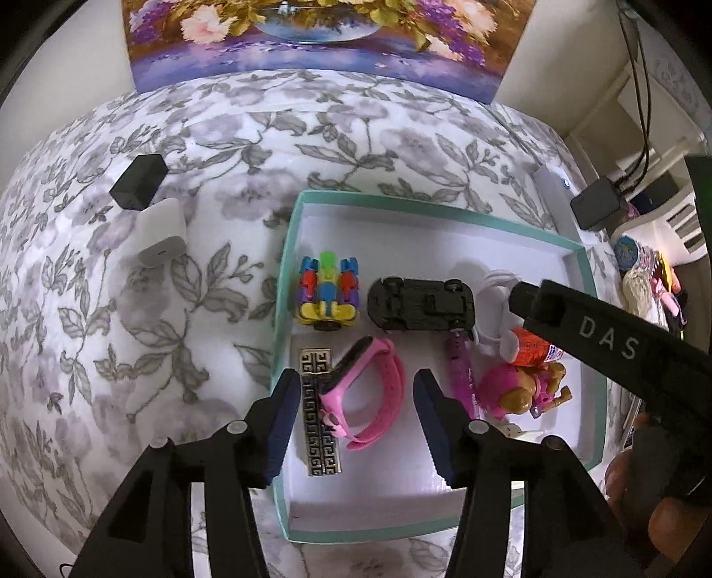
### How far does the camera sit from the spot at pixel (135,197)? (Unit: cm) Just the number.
16.8

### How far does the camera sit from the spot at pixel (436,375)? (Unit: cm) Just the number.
18.2

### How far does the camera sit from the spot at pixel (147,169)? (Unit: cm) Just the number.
17.0

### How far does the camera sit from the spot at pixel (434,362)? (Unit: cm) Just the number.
18.4

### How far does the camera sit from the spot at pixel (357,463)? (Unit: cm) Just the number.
15.9

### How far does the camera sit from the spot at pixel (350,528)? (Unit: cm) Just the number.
13.4

